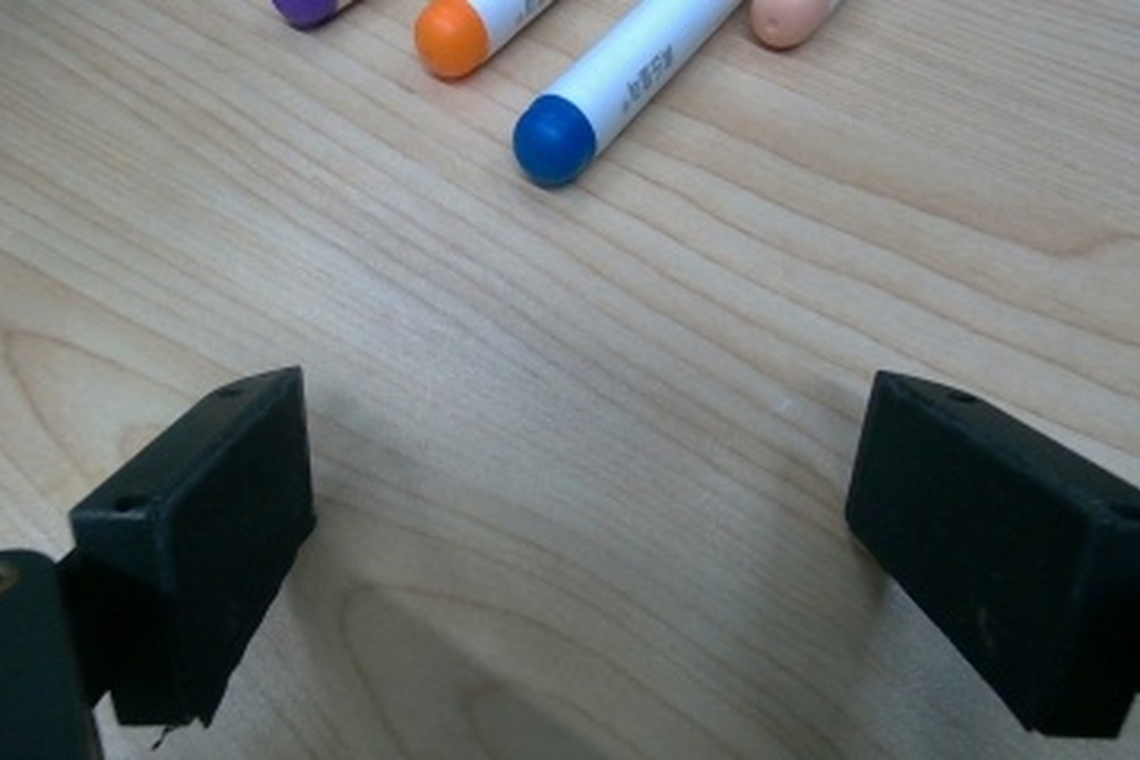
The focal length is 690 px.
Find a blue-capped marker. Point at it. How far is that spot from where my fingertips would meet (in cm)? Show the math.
Where the fingertips would meet: at (565, 432), depth ≈ 11.2 cm
Blue-capped marker: at (609, 90), depth ≈ 12.5 cm
Forward = object depth − fingertip depth = 12.5 − 11.2 = 1.3 cm
Right of the fingertips ≈ 0.9 cm
Down from the fingertips ≈ -6.1 cm
Distance = √(forward² + right² + down²) = √(1.3² + 0.9² + (-6.1)²) = 6.3 cm
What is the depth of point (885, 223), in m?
0.127
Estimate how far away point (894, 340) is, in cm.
11.6
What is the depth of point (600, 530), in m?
0.102
